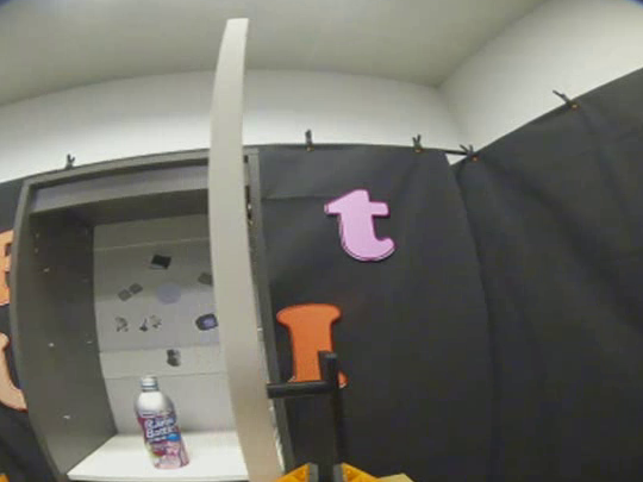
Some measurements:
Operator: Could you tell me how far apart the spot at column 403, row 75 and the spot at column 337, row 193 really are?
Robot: 1.275 m
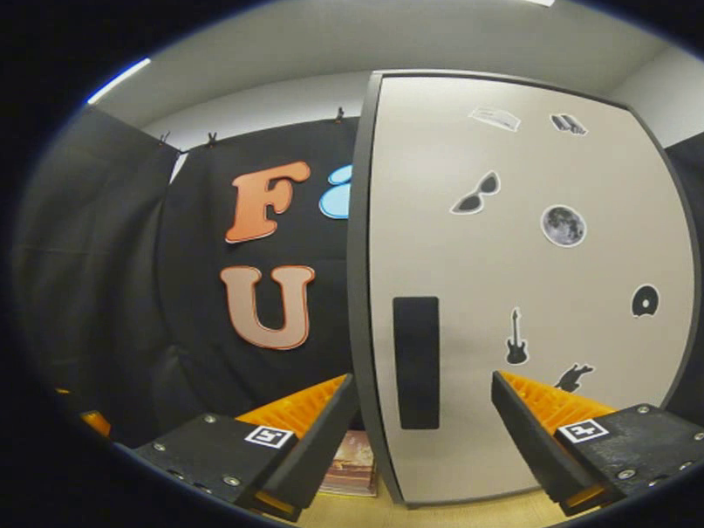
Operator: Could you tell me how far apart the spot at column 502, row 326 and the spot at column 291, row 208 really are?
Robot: 0.746 m
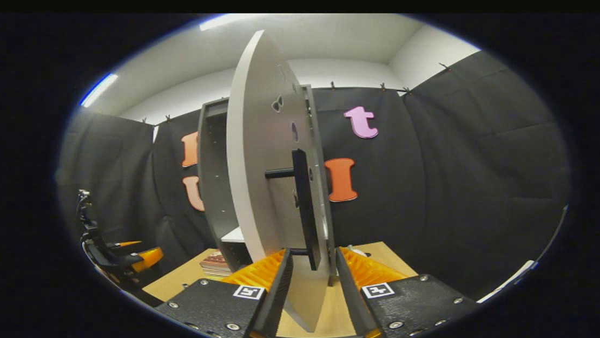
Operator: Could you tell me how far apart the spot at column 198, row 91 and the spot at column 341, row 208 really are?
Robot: 1.771 m
